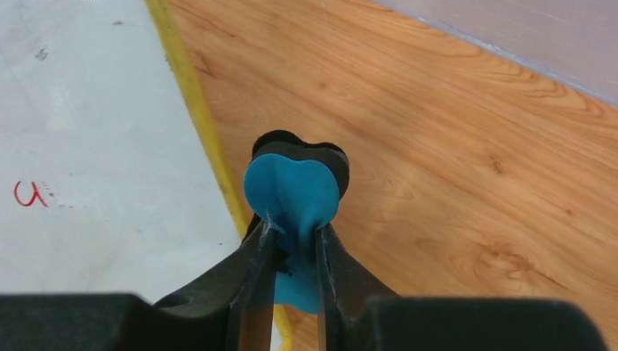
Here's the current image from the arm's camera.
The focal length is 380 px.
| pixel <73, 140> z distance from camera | 5.8 inches. |
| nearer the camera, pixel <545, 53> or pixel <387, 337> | Pixel <387, 337>. |
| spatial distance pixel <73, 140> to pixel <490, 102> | 10.7 inches. |
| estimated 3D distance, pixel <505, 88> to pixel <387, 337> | 12.1 inches. |
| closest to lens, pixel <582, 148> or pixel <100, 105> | Pixel <100, 105>. |
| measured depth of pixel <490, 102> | 11.4 inches. |
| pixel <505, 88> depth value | 11.5 inches. |
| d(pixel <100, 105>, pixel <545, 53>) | 11.6 inches. |
